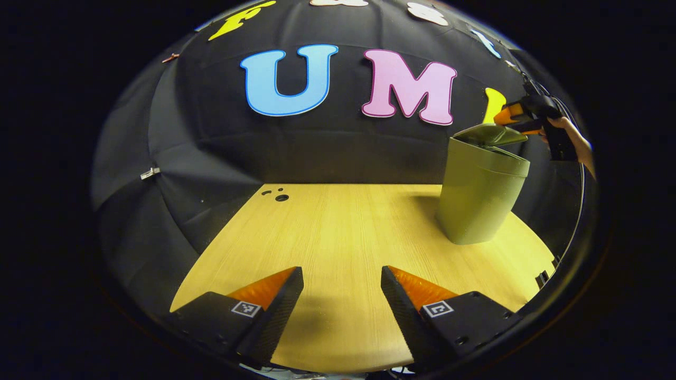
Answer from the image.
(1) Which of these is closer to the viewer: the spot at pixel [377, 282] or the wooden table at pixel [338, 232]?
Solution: The spot at pixel [377, 282]
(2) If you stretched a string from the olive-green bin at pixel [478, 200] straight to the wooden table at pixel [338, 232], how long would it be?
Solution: 14.4 inches
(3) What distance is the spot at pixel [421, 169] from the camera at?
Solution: 25.0 inches
